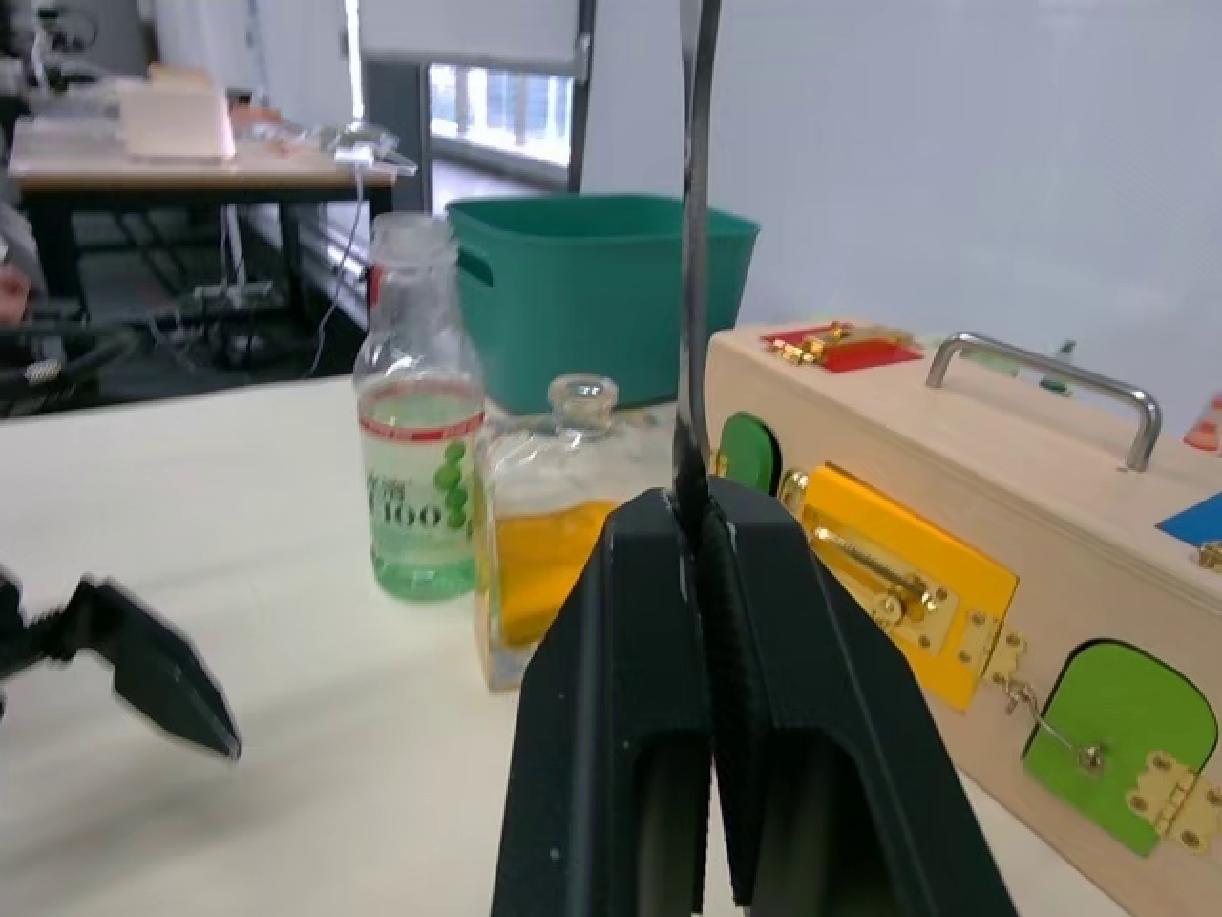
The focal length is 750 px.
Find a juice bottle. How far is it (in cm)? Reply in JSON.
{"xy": [419, 467], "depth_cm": 36.9}
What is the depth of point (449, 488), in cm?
37.9
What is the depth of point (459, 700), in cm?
34.6
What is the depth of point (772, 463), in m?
0.399
